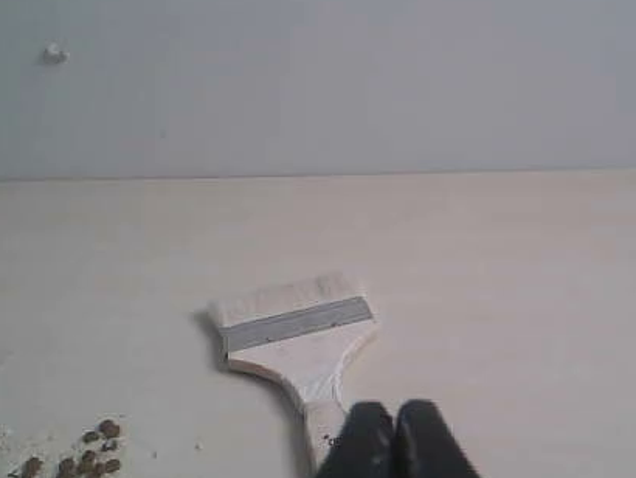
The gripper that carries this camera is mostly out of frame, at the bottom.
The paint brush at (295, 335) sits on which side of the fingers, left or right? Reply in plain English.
To bring the tool in line with the paint brush at (295, 335), nudge it left.
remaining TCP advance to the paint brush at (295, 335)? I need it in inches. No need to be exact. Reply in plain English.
The remaining forward travel before the fingers are even with the paint brush at (295, 335) is 13 in.
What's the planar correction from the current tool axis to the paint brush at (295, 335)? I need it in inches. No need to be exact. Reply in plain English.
The in-plane displacement from the gripper axis to the paint brush at (295, 335) amounts to 2 in left and 6 in down.
